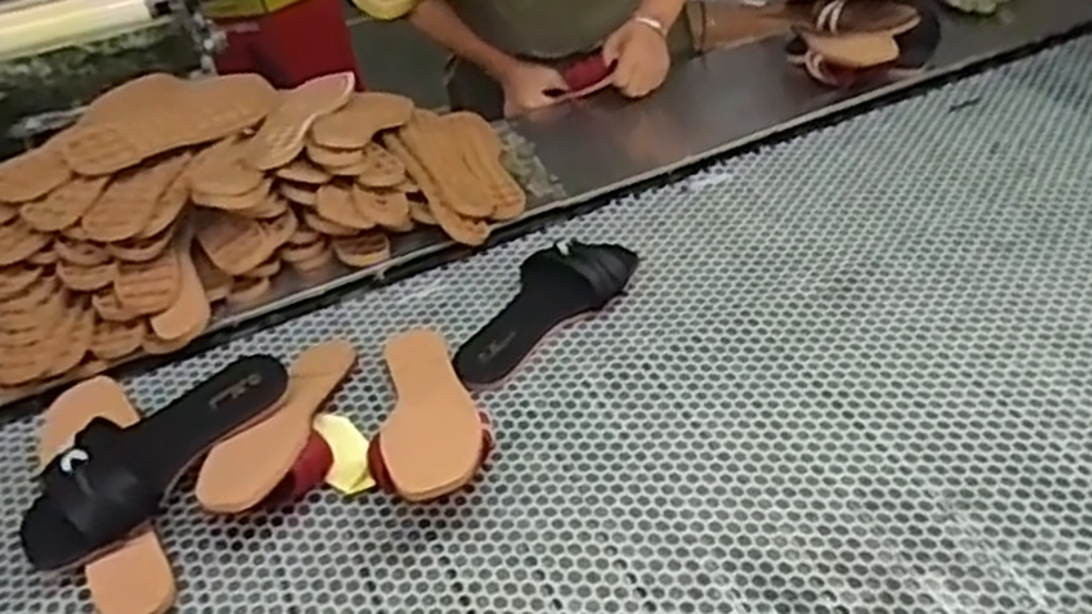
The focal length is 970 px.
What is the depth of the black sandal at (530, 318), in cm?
102.0
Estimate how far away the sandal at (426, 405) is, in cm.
91.5
